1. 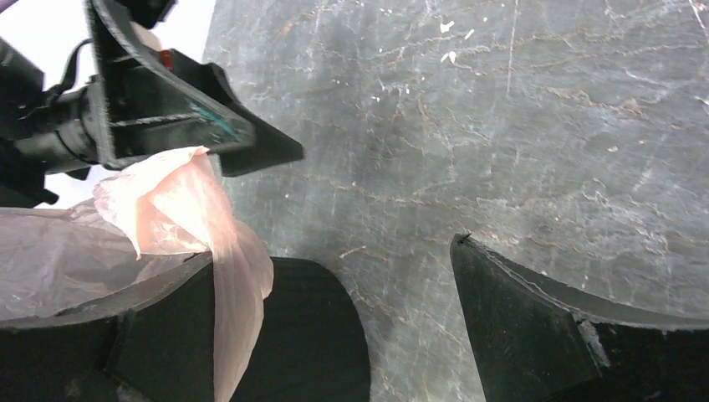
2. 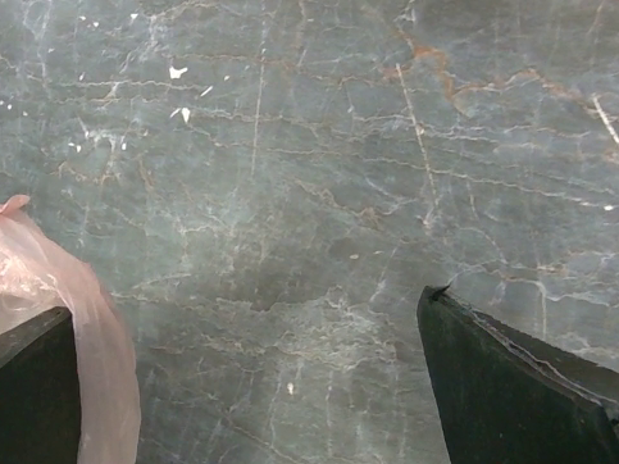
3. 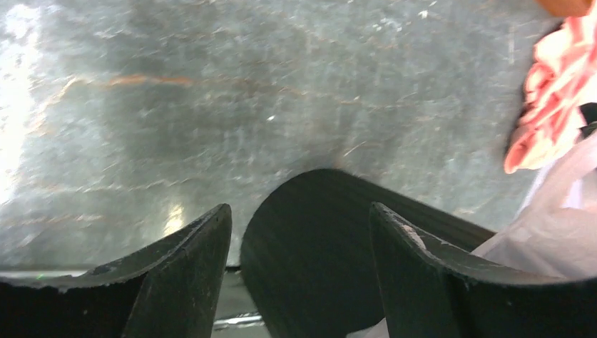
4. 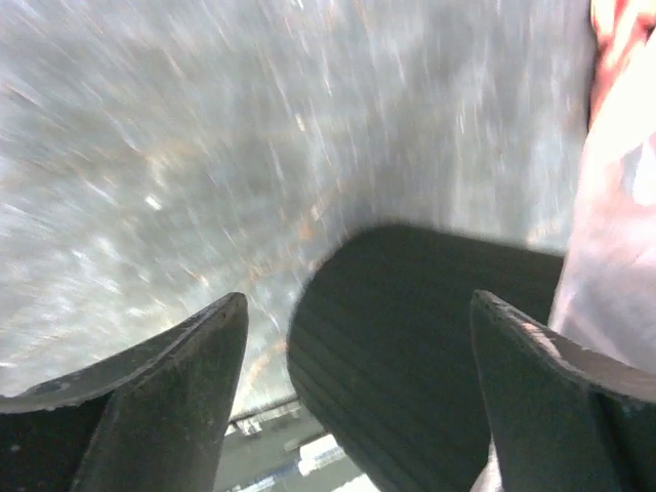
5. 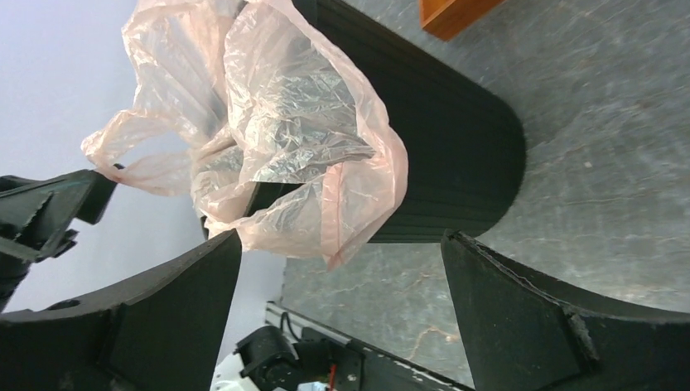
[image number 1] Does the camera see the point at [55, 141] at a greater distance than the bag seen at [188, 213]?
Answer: yes
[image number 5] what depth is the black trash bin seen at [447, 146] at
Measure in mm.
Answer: 296 mm
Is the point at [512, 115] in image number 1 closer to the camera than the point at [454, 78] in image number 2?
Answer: yes
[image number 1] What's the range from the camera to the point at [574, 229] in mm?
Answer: 191 mm
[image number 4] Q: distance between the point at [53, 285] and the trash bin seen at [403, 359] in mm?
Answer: 187 mm
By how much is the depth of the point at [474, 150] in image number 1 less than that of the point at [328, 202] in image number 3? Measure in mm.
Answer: 45 mm
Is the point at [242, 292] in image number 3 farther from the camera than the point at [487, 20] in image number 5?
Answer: no
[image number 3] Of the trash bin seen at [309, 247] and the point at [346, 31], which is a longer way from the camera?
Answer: the point at [346, 31]
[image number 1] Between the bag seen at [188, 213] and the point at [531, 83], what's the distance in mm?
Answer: 200 mm
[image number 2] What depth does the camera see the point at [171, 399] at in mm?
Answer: 298 mm
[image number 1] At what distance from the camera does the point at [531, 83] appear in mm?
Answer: 214 mm
